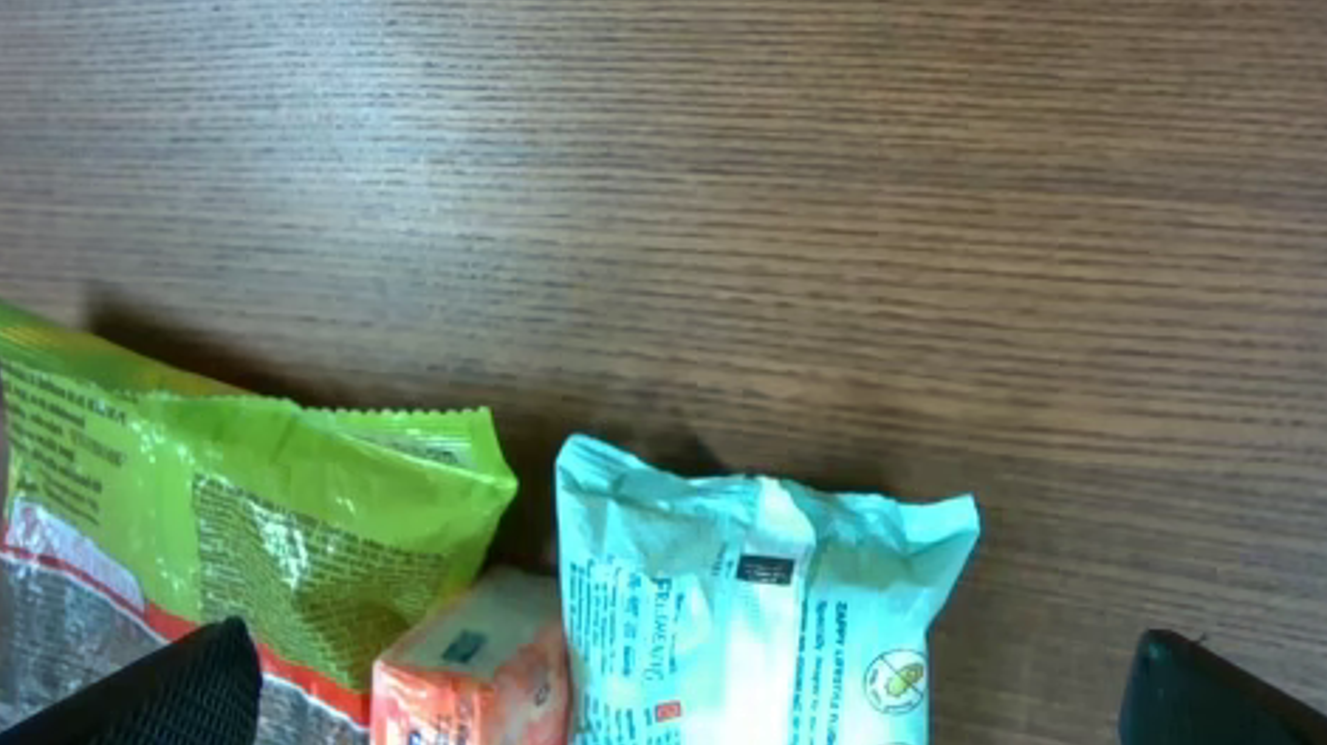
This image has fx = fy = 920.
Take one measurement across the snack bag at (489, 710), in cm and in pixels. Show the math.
Physical size ≈ 3.8 cm
Edge pixels: (375, 705), (567, 714)
Apparent size = sqrt((567 - 375)^2 + (714 - 705)^2) = 192 px
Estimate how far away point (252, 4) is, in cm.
20.9
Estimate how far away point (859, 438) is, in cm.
18.8
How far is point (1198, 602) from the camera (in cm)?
17.7
